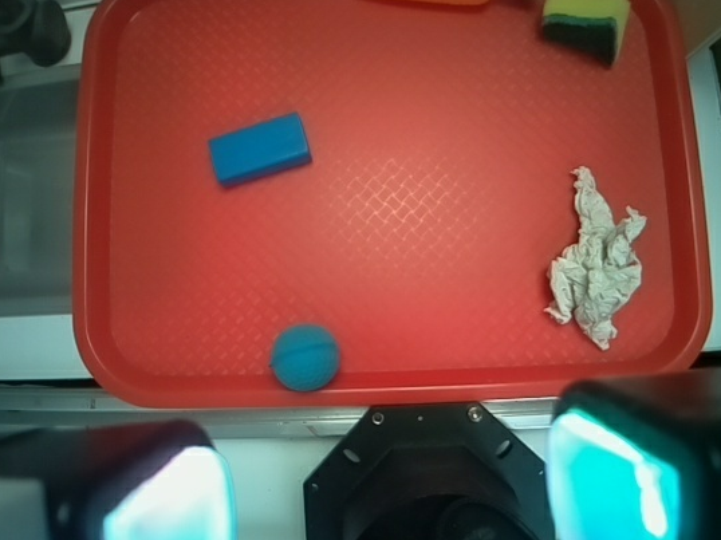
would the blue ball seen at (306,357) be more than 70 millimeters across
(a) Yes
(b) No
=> (b)
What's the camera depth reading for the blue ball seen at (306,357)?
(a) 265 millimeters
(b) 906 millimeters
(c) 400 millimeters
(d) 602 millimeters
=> (a)
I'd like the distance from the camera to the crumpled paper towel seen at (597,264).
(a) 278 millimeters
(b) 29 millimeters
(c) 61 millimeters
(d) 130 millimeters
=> (a)
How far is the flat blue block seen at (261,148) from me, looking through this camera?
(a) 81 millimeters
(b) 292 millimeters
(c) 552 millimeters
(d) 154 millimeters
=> (b)
